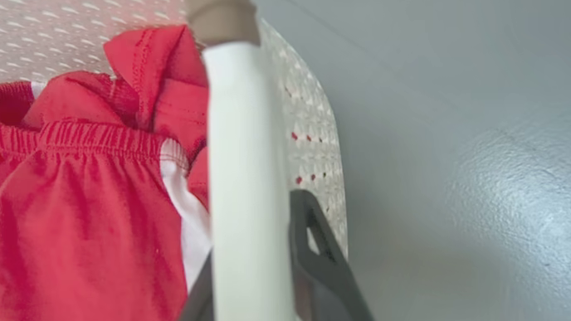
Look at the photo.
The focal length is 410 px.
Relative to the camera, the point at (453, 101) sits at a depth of 7.1in.
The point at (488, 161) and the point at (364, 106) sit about 2.3in from each other.
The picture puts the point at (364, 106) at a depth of 7.6in.
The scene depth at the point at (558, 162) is 6.5in.
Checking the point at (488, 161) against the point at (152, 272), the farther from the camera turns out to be the point at (488, 161).
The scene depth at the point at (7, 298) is 5.8in.
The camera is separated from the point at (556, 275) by 6.4in.
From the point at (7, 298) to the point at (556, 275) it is 8.5in.
